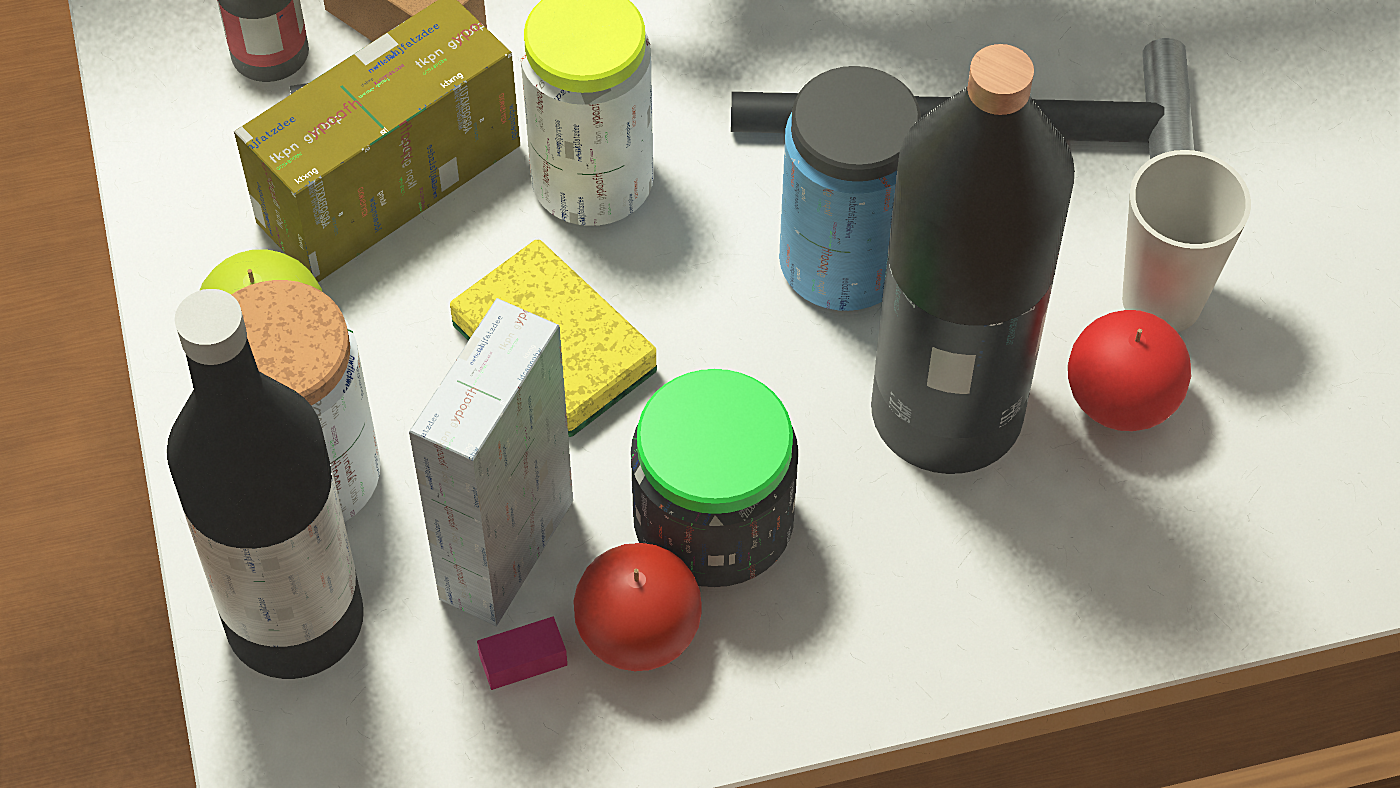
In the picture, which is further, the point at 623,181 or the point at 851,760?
the point at 623,181

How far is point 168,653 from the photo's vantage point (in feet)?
7.13

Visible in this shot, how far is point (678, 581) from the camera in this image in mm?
1393

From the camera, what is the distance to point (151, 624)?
218.6 centimetres

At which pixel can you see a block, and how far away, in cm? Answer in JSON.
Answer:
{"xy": [522, 653], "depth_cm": 141.3}

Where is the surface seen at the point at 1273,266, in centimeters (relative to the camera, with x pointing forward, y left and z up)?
(156.7, -34.0, 7.6)

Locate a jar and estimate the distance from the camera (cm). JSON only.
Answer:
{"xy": [842, 184], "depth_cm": 144.2}

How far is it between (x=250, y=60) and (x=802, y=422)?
1.362 ft

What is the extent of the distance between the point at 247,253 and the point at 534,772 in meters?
0.34

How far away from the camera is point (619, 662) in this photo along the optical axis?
139.7 centimetres

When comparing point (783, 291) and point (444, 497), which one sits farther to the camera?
point (783, 291)

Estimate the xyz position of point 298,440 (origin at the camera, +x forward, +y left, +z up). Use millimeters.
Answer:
(1267, 192, -22)

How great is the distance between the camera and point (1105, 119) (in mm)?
1594

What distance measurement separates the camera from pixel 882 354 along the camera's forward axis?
1.45m

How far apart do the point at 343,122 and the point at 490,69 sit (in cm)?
9.2

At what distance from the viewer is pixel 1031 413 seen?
4.968 ft

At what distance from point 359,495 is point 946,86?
45.6 centimetres

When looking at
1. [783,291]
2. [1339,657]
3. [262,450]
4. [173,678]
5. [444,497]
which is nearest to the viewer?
[262,450]

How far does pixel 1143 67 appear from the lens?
1628mm
